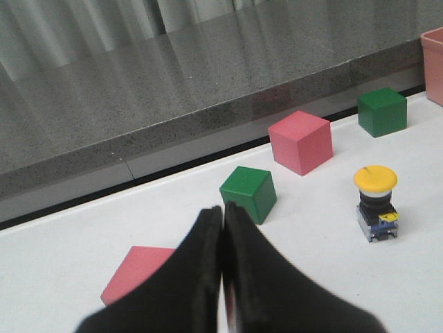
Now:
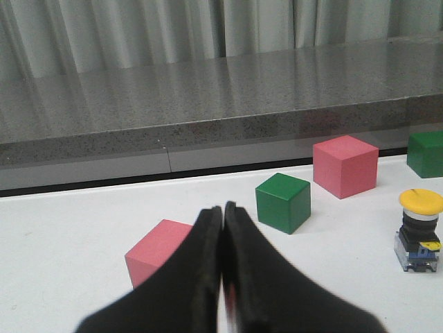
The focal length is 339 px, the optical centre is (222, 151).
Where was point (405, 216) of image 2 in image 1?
[361, 194]
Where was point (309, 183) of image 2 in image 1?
[269, 172]
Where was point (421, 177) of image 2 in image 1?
[374, 136]
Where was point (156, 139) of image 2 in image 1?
[110, 152]
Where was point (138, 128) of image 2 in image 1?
[88, 146]
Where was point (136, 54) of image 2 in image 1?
[70, 48]
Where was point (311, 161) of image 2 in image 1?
[270, 141]
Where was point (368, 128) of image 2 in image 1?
[318, 97]
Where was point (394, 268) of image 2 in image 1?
[360, 241]
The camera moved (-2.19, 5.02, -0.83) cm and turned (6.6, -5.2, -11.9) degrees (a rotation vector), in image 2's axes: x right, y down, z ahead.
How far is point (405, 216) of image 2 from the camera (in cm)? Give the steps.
Same point in image 1: (361, 194)
Lens distortion: small
Corrected for the turn = (361, 194) rotated by (-6.6, 5.2, 11.9) degrees = (386, 270)
Shift in y = 270 − 216 = 54 px
Pixels from centre = 270 − 151 = 119 px
Depth = (focal length × move down − pixels from centre × move ahead) / shift = (339 × 5.02 − 119 × (-0.83)) / 54 = (1701.78 − (-98.77)) / 54 = 1800.55 / 54 = 33.3 cm
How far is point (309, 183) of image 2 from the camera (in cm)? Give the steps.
Same point in image 1: (269, 172)
Lens distortion: small
Corrected for the turn = (269, 172) rotated by (-6.6, 5.2, 11.9) degrees = (292, 225)
Shift in y = 225 − 183 = 42 px
Pixels from centre = 225 − 151 = 74 px
Depth = (focal length × move down − pixels from centre × move ahead) / shift = (339 × 5.02 − 74 × (-0.83)) / 42 = (1701.78 − (-61.42)) / 42 = 1763.2 / 42 = 42.0 cm
